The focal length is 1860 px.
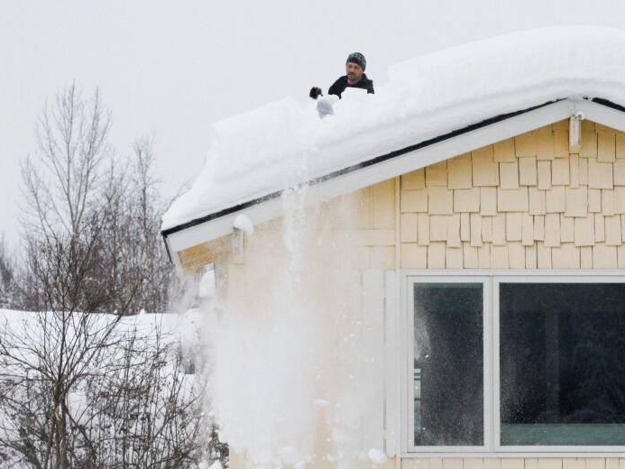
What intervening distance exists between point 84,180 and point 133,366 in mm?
42432

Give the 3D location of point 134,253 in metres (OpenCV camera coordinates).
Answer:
(-6.04, 0.66, 63.23)

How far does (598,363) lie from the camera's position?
40.6 ft

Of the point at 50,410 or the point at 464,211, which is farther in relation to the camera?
the point at 50,410

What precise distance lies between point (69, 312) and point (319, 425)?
502 inches

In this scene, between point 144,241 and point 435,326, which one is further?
point 144,241

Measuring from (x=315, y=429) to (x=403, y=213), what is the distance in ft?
5.25

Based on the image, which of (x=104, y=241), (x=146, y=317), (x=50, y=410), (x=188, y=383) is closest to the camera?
(x=50, y=410)

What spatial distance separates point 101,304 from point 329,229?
1353cm

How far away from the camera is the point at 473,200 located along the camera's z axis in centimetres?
1268

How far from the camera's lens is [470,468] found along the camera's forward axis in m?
12.4

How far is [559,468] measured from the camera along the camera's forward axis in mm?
12380

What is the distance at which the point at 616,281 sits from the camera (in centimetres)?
1255

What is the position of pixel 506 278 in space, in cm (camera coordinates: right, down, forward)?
(131, 30, 1255)

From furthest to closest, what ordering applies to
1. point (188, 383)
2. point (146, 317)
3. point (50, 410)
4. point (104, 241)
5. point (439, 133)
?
point (104, 241) → point (146, 317) → point (188, 383) → point (50, 410) → point (439, 133)

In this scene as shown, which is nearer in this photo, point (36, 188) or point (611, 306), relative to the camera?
point (611, 306)

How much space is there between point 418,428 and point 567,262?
1.51 meters

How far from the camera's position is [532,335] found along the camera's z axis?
12.4m

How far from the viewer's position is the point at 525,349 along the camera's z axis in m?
12.4

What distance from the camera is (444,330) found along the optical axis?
12518 millimetres

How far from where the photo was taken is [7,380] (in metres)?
24.1

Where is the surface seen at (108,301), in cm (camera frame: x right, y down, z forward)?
(-304, 100, 2774)

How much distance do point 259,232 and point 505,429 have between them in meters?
2.12
